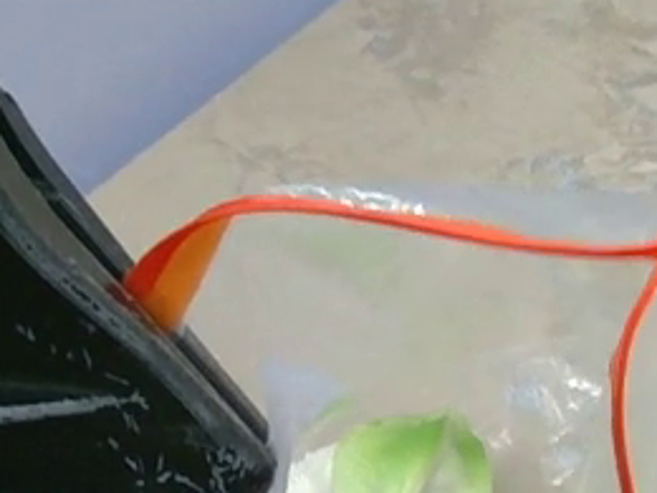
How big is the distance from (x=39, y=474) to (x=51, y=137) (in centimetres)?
46.7

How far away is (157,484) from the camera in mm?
178

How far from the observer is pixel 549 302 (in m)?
0.459

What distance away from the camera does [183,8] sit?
2.073 feet

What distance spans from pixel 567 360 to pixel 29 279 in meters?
0.318

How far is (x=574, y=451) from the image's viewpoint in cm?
40.3

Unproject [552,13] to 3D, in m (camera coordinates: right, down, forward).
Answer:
(0.119, -0.121, 0.599)

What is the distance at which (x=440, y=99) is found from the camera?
576 millimetres

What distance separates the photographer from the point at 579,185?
0.502 m

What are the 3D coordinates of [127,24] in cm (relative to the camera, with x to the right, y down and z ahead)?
(-10.8, -11.8, 61.5)

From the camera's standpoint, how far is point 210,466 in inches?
7.14

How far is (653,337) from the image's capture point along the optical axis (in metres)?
0.428

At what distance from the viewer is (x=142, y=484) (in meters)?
0.177

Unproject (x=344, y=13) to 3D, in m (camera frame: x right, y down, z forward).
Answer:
(0.010, -0.132, 0.659)
